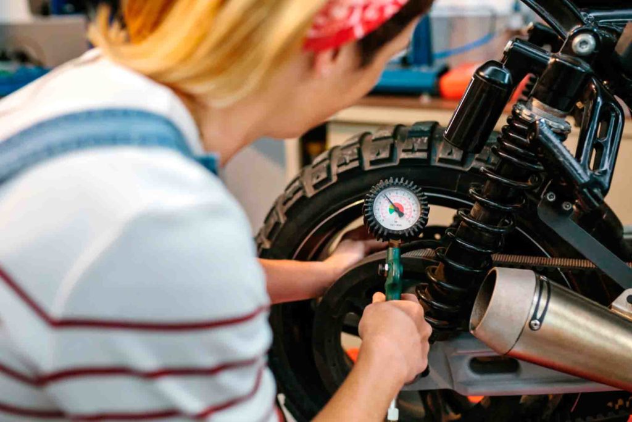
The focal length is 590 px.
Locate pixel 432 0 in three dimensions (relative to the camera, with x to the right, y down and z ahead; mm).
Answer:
(100, -182, 512)

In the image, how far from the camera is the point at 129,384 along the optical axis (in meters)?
0.37

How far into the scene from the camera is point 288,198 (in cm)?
83

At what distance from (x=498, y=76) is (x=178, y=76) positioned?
329mm

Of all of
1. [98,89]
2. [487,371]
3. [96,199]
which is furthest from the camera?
[487,371]

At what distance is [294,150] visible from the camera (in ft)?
5.74

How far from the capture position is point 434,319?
717mm

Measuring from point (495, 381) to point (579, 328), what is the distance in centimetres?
16

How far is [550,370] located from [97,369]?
58 cm

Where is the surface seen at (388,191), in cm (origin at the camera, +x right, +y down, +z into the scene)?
(9, -2, 70)

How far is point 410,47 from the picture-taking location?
1.64m

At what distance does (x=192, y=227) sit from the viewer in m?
0.36

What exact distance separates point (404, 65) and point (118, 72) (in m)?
1.33

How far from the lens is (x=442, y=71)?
1.63m

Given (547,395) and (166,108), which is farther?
(547,395)

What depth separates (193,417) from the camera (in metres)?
0.38

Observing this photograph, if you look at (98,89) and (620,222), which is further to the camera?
(620,222)

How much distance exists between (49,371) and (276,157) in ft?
5.20

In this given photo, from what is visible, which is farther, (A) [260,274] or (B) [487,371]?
(B) [487,371]

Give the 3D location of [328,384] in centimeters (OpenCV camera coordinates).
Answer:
(2, 25, 84)

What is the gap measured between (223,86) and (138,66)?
6cm

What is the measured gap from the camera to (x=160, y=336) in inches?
14.3

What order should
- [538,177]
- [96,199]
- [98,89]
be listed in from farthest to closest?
[538,177] → [98,89] → [96,199]
